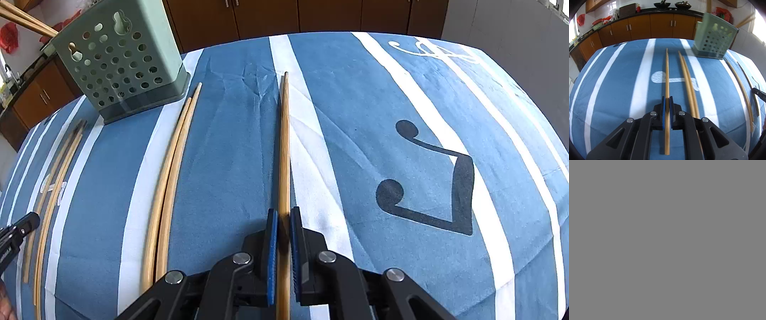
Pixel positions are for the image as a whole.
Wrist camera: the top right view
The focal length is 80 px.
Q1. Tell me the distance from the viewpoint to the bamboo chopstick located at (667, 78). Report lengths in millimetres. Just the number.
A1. 159

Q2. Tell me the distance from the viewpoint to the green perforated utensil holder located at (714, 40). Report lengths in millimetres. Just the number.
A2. 172

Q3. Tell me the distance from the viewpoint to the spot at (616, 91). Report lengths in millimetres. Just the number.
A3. 138

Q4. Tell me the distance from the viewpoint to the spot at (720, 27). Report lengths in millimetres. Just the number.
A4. 131

